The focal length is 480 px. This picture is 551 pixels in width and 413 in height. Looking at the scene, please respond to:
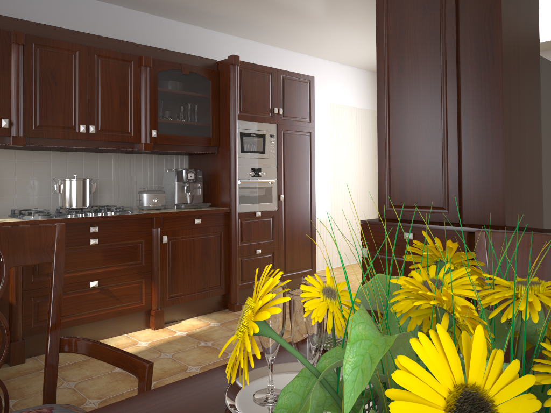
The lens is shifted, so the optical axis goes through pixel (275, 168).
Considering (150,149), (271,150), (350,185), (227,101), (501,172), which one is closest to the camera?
(501,172)

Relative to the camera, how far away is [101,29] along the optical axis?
3.72 m

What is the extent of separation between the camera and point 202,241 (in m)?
3.63

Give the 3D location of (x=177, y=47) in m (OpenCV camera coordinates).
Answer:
(-0.87, -1.07, 4.19)

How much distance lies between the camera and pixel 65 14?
353 centimetres

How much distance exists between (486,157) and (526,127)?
0.37 metres

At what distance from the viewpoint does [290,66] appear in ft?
17.0

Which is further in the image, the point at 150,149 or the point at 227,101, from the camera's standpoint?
the point at 227,101

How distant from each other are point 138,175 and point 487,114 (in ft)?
8.79

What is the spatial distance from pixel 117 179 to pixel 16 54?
125 centimetres

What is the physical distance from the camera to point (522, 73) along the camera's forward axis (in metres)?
2.56

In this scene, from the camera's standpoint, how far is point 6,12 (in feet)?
10.7

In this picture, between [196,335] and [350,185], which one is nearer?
[196,335]

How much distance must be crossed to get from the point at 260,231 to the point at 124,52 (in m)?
1.79

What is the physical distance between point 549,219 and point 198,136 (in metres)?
2.49

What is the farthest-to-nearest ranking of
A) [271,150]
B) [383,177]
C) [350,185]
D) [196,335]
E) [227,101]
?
[350,185]
[271,150]
[227,101]
[196,335]
[383,177]

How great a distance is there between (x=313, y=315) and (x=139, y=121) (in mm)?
3227

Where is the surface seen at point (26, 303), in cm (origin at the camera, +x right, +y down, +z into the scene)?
(-145, 78, 277)

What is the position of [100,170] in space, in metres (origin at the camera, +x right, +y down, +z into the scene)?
(-1.36, 0.01, 3.69)

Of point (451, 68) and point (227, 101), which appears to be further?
point (227, 101)

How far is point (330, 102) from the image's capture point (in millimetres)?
5640

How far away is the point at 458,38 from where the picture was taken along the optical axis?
2538 mm

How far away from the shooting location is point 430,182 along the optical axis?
8.61 feet
